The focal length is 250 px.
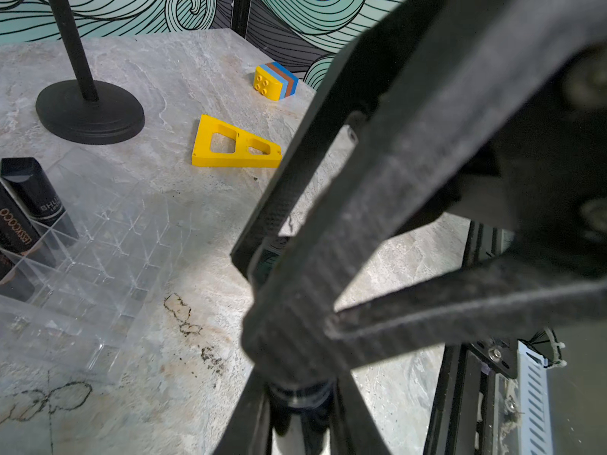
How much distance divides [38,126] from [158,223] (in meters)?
0.19

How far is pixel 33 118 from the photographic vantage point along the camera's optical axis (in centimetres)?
30.1

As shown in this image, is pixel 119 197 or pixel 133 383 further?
pixel 119 197

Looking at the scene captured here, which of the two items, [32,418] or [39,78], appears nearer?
[32,418]

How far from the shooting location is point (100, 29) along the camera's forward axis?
459 mm

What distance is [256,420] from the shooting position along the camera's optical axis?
0.213ft

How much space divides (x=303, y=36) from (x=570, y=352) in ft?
2.52

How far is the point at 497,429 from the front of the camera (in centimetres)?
27.2

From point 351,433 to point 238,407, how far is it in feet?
0.10

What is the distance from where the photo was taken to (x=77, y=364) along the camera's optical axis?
0.19 metres

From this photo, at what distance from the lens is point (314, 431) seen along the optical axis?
2.79 inches

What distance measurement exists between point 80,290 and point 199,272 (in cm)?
9.7

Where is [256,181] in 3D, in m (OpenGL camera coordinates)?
(-0.068, 0.061, -0.368)

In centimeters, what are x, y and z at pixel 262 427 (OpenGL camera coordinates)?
(-1.1, -5.1, -6.8)

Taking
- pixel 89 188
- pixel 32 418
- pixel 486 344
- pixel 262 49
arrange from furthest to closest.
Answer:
pixel 262 49
pixel 486 344
pixel 89 188
pixel 32 418

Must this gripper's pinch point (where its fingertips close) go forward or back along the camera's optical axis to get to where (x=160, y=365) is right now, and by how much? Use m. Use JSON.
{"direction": "forward", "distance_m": 0.112}

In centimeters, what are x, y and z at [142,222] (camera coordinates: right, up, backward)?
(-17.4, 0.5, -27.3)

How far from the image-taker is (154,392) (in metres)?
0.20

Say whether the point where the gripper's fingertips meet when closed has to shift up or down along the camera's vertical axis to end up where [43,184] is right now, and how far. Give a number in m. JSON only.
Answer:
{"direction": "up", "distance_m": 0.078}

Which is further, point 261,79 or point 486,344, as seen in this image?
point 261,79

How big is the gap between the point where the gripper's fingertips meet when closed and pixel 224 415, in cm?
15.4

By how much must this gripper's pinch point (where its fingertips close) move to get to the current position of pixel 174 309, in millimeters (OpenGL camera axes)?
(-118, -19, -139)

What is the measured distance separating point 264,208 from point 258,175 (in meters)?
0.30

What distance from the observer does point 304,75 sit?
67.7 cm

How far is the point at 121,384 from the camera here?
192 mm

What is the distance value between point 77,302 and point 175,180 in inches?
6.28

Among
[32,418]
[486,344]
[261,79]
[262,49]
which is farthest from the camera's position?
[262,49]
